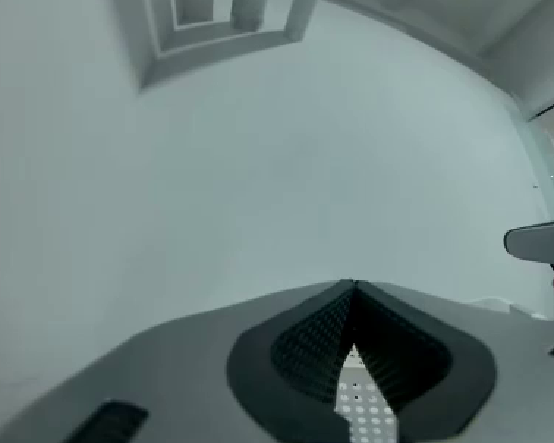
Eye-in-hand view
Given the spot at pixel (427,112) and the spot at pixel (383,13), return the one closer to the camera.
The spot at pixel (427,112)

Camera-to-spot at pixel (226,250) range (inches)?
22.6 inches

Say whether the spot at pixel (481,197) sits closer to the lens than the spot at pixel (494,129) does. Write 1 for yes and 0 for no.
1

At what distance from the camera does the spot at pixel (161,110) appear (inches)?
24.3 inches

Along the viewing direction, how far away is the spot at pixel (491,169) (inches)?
30.8 inches

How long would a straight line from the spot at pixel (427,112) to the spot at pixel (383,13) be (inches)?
48.0 inches

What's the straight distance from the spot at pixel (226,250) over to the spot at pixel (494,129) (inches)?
64.9 inches

